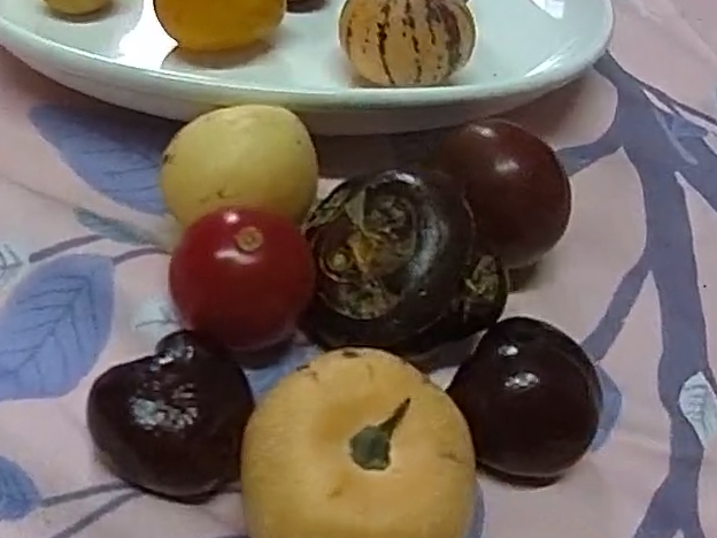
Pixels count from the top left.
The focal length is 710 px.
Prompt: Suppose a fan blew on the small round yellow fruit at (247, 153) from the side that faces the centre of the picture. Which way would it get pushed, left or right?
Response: Left.

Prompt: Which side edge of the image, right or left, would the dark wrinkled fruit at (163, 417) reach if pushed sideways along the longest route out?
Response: Right.

